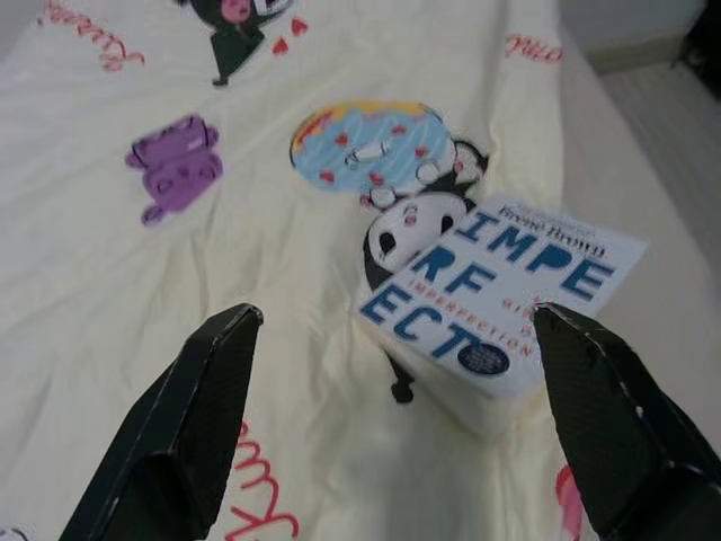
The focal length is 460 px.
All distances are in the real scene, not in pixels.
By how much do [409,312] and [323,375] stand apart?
0.08 meters

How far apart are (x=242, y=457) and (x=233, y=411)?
0.24 metres

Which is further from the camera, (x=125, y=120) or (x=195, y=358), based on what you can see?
(x=125, y=120)

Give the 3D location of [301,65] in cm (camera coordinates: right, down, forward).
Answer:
(-7.2, -22.6, 50.1)

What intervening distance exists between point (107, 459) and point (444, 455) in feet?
0.93

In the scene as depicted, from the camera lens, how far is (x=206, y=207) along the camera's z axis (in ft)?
1.31

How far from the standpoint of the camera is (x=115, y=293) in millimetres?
363

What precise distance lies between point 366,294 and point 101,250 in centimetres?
22.9

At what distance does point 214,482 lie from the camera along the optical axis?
8.0 cm

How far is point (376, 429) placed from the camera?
31.9 cm

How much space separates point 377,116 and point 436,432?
0.30 metres

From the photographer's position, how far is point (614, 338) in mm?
84

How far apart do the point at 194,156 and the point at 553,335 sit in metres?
0.41

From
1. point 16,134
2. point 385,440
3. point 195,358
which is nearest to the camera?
point 195,358

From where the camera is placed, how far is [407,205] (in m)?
0.41

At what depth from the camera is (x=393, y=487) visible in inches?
11.82

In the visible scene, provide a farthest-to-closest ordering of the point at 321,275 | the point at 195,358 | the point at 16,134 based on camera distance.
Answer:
the point at 16,134 > the point at 321,275 > the point at 195,358

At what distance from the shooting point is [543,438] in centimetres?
33.1

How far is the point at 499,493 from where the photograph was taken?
311 mm

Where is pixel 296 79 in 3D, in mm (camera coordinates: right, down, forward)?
(-75, -206, 490)

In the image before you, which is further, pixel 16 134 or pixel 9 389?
pixel 16 134

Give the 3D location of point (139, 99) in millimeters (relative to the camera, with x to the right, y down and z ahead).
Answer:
(-240, -182, 480)

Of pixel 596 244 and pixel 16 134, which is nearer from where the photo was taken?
pixel 596 244
